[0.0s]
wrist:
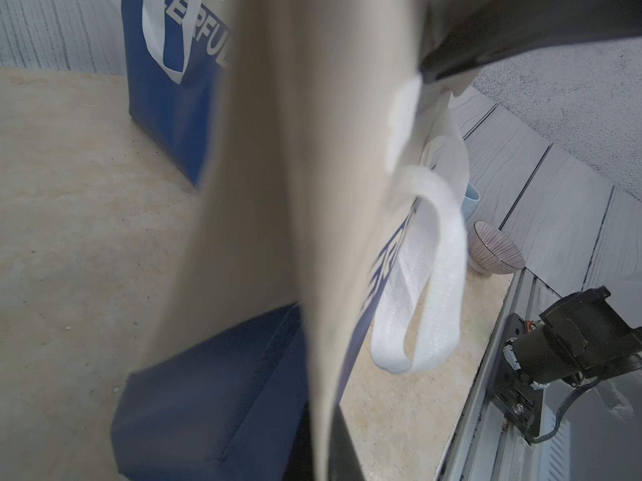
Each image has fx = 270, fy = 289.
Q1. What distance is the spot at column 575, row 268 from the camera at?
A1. 588 millimetres

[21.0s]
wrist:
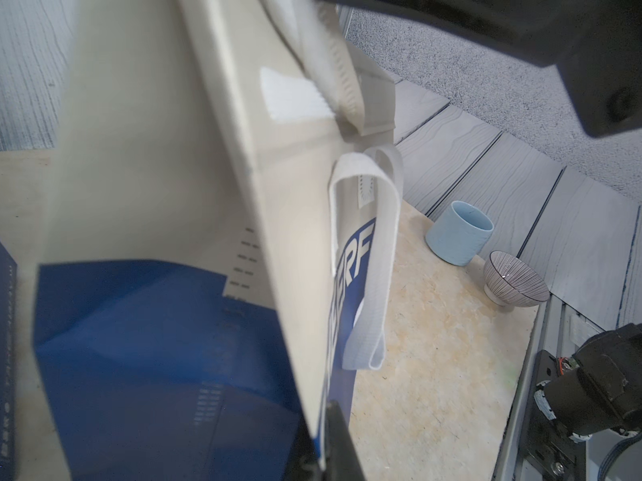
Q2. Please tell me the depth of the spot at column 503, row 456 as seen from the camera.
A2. 302 millimetres

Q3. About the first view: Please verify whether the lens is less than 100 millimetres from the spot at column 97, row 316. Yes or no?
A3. no

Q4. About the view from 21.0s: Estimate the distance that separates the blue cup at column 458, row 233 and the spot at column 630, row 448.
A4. 360 millimetres

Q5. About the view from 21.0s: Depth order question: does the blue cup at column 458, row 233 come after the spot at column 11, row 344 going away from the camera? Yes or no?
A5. yes

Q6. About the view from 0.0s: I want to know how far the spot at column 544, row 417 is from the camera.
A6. 351 millimetres

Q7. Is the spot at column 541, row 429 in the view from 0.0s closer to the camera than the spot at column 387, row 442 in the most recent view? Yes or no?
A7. no

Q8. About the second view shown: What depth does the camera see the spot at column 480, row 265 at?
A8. 590 millimetres

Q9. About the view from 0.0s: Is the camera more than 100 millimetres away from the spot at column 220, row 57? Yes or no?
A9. yes

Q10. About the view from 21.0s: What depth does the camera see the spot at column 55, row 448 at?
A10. 182 millimetres

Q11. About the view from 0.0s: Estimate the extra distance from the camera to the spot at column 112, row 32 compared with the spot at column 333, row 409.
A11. 348 millimetres

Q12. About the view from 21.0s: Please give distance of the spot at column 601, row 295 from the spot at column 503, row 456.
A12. 446 millimetres

